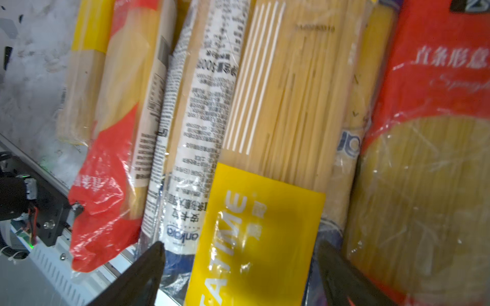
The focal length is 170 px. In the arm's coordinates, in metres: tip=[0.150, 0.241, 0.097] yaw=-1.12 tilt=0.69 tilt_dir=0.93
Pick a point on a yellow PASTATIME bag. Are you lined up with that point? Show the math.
Yellow PASTATIME bag: pixel (264, 212)
Where the gripper would land if lowered vertically: (249, 237)
Offset right in the picture ≈ 0.010 m
Offset up in the picture ≈ 0.015 m
Picture right, in the arm's axes = (cos(yaw), sin(yaw)) = (cos(-1.12), sin(-1.12)) = (0.436, -0.900)
Picture up, in the arm's axes = (-sin(yaw), cos(yaw)) = (0.900, 0.436)
Move = offset right × picture right + offset up × picture up = 0.010 × (0.436, -0.900) + 0.015 × (0.900, 0.436) = (0.018, -0.002) m
Goal = tip + move = (0.150, 0.241) + (0.018, -0.002) = (0.168, 0.239) m
Length of the move = √(0.018² + (-0.002)²) = 0.018 m
Lined up (within 0.02 m)? 0.018 < 0.02, so yes
